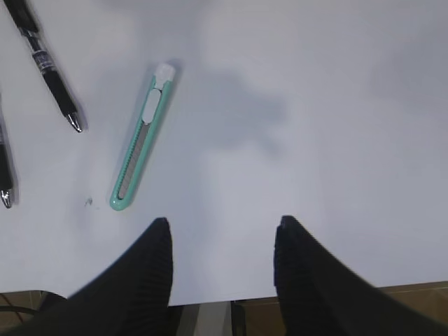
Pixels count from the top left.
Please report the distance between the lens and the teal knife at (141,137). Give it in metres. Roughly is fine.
It's 0.28 metres away.

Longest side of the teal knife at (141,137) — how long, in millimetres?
I make the teal knife at (141,137) about 127 millimetres.

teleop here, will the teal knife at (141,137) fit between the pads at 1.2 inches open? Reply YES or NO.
YES

